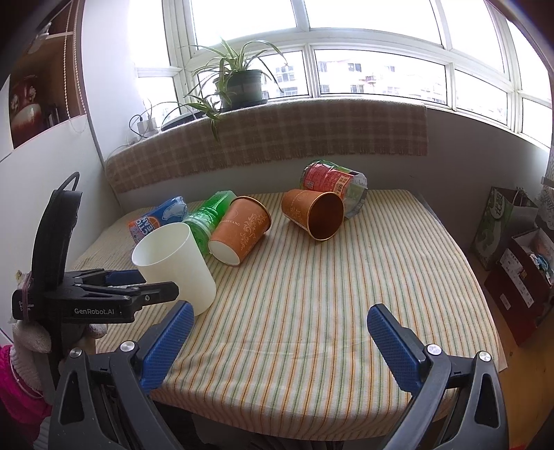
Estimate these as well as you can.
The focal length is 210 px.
Q1. I'd like the distance from the camera to the spot at pixel 166,82.
A1. about 80.9 cm

Q2. Estimate the distance that separates the spot at pixel 166,82 and the spot at pixel 399,146.
A2. about 117.3 cm

Q3. farther from camera: the spot at pixel 158,317 than the spot at pixel 214,162? True or false?
A3. false

Q4. Next, the distance between the spot at pixel 278,138 and the spot at pixel 158,317.
A4. about 40.9 cm

